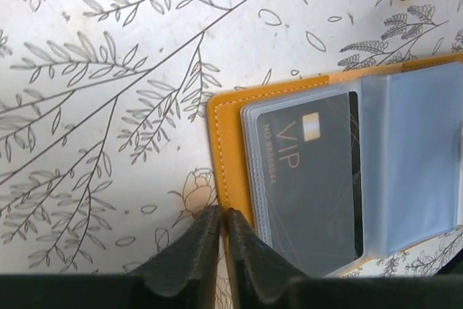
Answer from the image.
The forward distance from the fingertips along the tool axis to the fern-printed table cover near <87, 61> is 22 mm.
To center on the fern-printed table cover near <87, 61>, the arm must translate left.
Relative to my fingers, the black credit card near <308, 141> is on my right.
